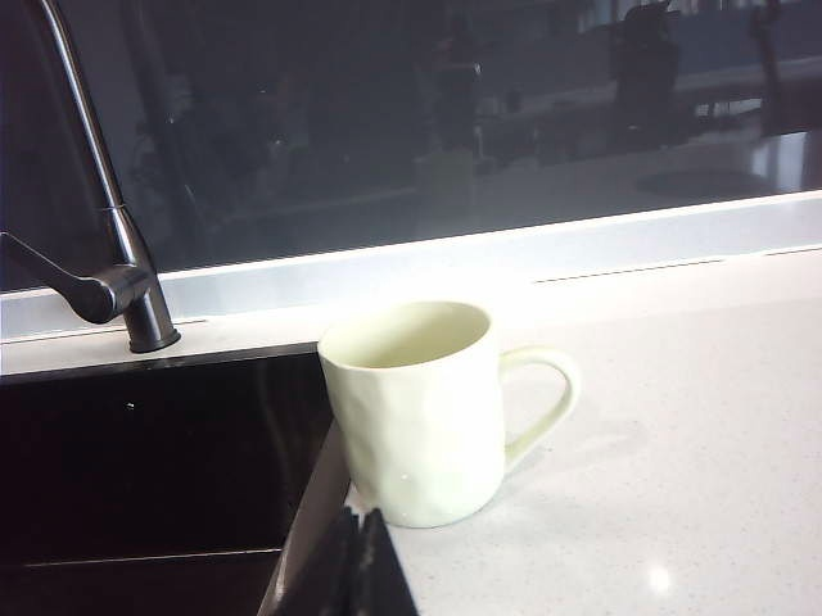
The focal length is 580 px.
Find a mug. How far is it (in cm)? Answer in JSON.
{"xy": [416, 411], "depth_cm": 26.5}
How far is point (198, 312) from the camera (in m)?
0.64
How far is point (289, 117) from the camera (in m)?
0.59
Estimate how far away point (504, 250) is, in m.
0.60
